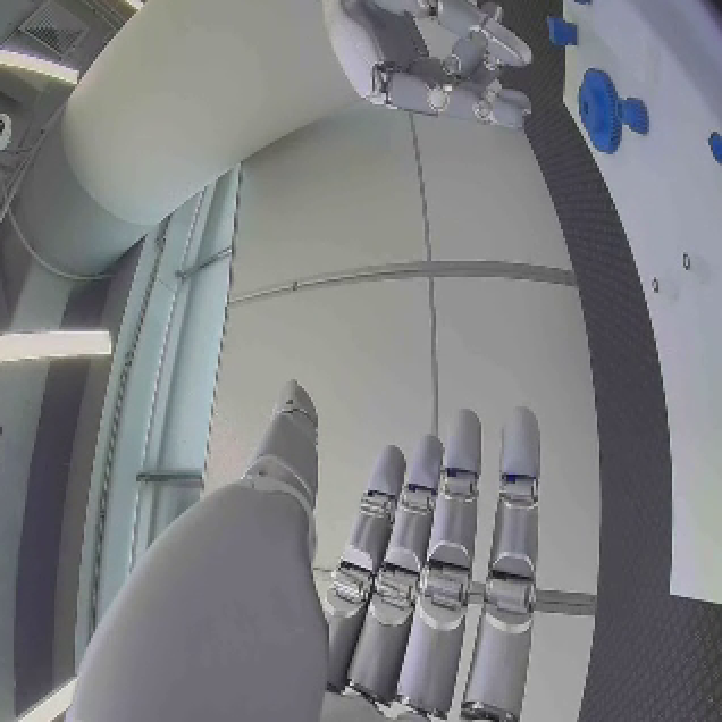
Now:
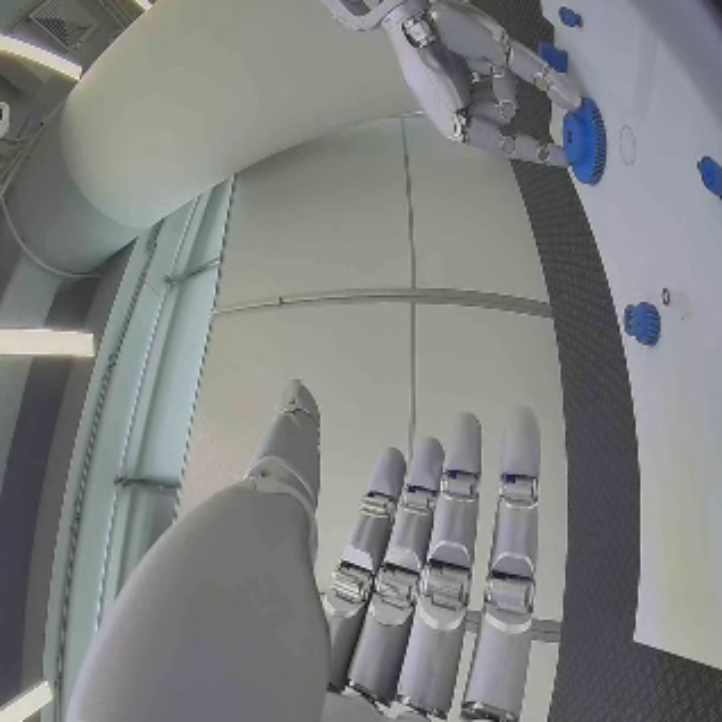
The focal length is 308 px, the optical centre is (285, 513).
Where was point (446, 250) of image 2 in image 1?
[460, 223]
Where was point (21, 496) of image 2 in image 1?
[45, 499]
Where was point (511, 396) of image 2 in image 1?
[534, 367]
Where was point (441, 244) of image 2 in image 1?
[455, 217]
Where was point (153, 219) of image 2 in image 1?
[161, 214]
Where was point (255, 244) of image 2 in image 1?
[266, 230]
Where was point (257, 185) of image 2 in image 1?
[264, 171]
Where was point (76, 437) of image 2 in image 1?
[97, 436]
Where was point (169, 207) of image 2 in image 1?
[176, 201]
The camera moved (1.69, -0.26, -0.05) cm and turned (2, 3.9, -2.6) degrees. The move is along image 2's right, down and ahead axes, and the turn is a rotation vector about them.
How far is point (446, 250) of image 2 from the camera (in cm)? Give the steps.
In image 1: (460, 223)
Lens distortion: too large to triangulate
Depth ≈ 92.4 cm
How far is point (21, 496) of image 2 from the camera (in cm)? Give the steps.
In image 1: (45, 499)
Lens distortion: too large to triangulate
Depth ≈ 141.9 cm
